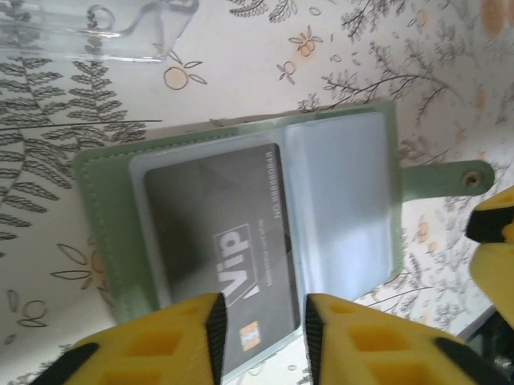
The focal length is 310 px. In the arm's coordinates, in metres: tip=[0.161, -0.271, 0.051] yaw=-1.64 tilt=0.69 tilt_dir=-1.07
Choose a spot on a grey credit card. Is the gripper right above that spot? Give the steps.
Grey credit card: pixel (201, 224)
Spot straight below the gripper: (223, 279)
Gap right in the image ~ -0.008 m
Gap up in the image ~ 0.022 m
Image right, in the arm's axes = (cos(yaw), sin(yaw)) = (cos(-1.64), sin(-1.64)) = (-0.069, -0.998)
Image up, in the arm's axes = (-sin(yaw), cos(yaw)) = (0.998, -0.069)
Move = gap right * image right + gap up * image up = -0.008 * (-0.069, -0.998) + 0.022 * (0.998, -0.069) = (0.023, 0.006) m
Target = tip + move = (0.161, -0.271) + (0.023, 0.006) = (0.184, -0.265) m
Distance to move = sqrt(0.023**2 + 0.006**2) = 0.024 m
Lined up (within 0.02 m)? 0.024 >= 0.02, so no
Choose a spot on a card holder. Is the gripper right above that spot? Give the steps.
Card holder: pixel (100, 224)
Spot straight below the gripper: (223, 279)
Gap right in the image ~ -0.039 m
Gap up in the image ~ 0.024 m
Image right, in the arm's axes = (cos(yaw), sin(yaw)) = (cos(-1.64), sin(-1.64)) = (-0.069, -0.998)
Image up, in the arm's axes = (-sin(yaw), cos(yaw)) = (0.998, -0.069)
Move = gap right * image right + gap up * image up = -0.039 * (-0.069, -0.998) + 0.024 * (0.998, -0.069) = (0.027, 0.037) m
Target = tip + move = (0.161, -0.271) + (0.027, 0.037) = (0.188, -0.234) m
Distance to move = sqrt(0.027**2 + 0.037**2) = 0.046 m
Lined up (within 0.02 m)? 0.046 >= 0.02, so no
